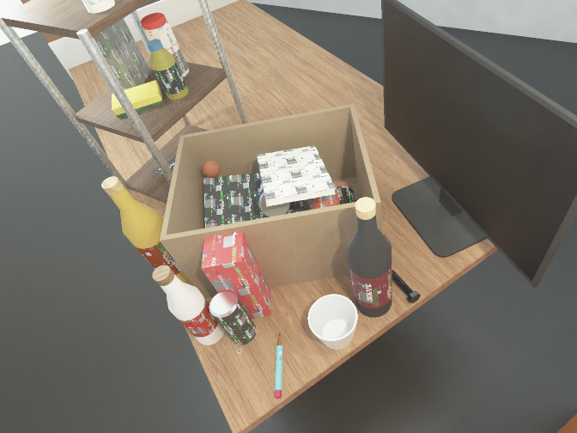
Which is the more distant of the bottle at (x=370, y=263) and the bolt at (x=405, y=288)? the bolt
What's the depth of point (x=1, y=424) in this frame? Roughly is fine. ~158cm
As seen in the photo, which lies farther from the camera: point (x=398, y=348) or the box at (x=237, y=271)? point (x=398, y=348)
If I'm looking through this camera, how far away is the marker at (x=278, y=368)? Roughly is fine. ~75cm
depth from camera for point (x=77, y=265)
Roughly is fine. ~203cm
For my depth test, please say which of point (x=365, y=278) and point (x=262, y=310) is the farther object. point (x=262, y=310)
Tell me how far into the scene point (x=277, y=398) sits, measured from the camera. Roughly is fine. ~73cm
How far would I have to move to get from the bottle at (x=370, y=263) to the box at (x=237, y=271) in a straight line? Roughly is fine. ~23cm
